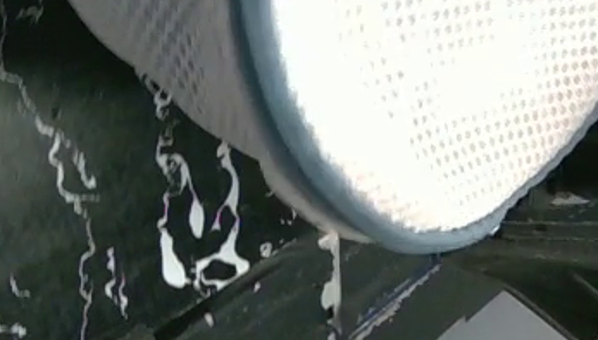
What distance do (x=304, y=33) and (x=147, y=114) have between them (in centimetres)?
12.1

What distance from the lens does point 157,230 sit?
27.2 cm

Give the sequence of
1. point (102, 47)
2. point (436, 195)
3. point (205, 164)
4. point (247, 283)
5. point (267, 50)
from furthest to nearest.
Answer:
1. point (247, 283)
2. point (205, 164)
3. point (102, 47)
4. point (436, 195)
5. point (267, 50)

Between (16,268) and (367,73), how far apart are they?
0.134m

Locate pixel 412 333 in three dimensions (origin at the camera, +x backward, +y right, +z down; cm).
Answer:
(-42.4, 6.7, 9.5)

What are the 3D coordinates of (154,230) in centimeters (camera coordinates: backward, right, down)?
(-27.1, -5.0, 2.2)

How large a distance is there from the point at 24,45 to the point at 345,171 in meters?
0.111

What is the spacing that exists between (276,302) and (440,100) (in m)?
0.172

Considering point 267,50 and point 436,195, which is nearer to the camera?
point 267,50

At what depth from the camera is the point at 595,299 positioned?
0.215 metres

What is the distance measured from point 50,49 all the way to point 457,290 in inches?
11.80

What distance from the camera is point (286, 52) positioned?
5.65 inches

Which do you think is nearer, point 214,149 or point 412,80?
point 412,80

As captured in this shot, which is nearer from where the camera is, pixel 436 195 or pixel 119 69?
pixel 436 195

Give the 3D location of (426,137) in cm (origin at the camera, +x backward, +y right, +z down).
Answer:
(-18.3, 3.2, -0.8)

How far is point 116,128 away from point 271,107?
0.382 feet

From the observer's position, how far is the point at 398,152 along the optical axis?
0.577ft

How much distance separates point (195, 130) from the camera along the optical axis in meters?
0.273

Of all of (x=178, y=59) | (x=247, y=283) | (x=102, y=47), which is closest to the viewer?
(x=178, y=59)

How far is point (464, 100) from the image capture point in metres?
0.191

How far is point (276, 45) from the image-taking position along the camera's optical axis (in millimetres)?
142

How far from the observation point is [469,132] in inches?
7.63

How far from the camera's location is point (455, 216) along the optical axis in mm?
192
